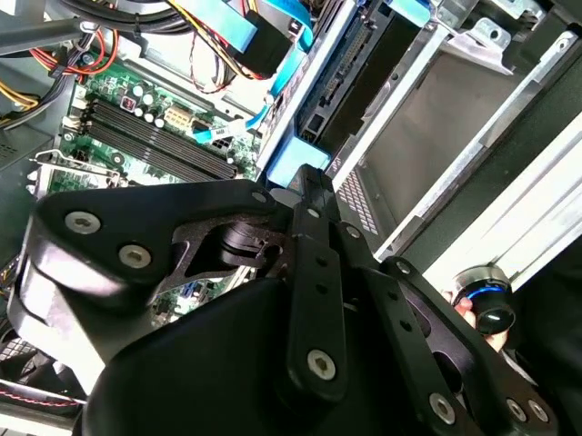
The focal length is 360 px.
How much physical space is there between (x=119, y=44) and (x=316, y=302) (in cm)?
28.9

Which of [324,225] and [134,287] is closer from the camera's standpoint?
[134,287]

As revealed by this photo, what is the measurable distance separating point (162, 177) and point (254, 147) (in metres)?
0.093

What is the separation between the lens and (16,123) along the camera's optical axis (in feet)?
0.969

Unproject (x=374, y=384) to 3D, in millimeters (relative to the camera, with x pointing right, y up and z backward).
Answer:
(18, -35, -75)

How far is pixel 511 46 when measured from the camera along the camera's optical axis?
5.78 inches

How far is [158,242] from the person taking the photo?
0.077 m

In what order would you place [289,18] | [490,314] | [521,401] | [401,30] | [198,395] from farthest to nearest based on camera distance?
[490,314], [289,18], [401,30], [521,401], [198,395]

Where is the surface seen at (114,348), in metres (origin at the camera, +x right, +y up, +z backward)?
(-0.032, -0.024, -0.065)

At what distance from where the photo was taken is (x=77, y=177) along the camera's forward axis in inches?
13.18

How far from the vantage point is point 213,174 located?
33.2 centimetres

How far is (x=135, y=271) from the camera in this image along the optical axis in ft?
0.224

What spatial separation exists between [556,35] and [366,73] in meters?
0.073

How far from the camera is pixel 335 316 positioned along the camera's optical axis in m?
0.078

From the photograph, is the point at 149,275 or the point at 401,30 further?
the point at 401,30

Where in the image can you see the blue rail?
(293,163)

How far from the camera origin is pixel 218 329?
7.0 cm

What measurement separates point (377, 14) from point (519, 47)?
58 millimetres

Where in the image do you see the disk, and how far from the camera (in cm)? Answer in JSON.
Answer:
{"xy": [350, 76], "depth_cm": 16.0}
